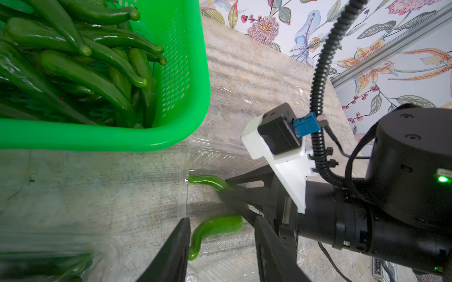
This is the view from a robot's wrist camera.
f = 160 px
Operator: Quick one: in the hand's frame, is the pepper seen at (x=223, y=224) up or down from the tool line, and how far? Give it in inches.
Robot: Down: 3.4 in
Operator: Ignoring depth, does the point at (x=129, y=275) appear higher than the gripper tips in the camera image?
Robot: No
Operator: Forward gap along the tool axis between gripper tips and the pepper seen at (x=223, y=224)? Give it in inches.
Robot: Approximately 2.5 in
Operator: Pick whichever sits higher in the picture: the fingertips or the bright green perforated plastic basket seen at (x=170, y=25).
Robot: The bright green perforated plastic basket seen at (x=170, y=25)
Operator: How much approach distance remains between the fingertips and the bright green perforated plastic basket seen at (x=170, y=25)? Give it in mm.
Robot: Approximately 211 mm
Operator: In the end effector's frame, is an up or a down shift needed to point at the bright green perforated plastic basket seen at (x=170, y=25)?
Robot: Up
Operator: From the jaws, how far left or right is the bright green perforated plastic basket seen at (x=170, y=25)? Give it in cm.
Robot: Left: 7.7 cm
